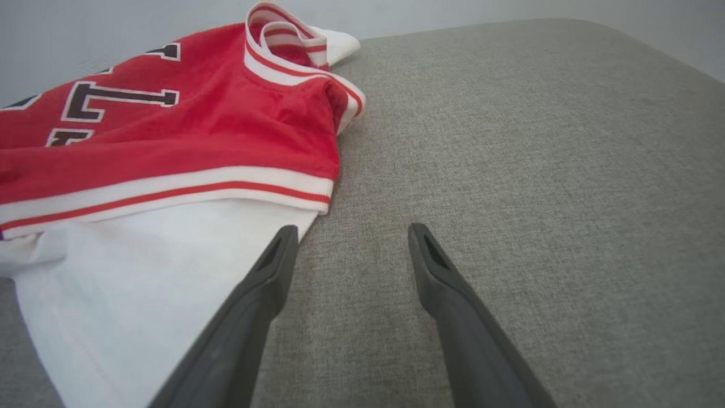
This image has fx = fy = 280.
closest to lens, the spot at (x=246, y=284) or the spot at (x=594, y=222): spot at (x=246, y=284)
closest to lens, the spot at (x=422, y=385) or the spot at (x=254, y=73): spot at (x=422, y=385)
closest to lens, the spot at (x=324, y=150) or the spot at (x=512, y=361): spot at (x=512, y=361)
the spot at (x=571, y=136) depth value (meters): 0.156
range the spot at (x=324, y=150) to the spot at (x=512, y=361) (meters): 0.110
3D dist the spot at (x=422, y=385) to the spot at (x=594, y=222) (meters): 0.103
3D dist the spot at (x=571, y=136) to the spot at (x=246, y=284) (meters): 0.182
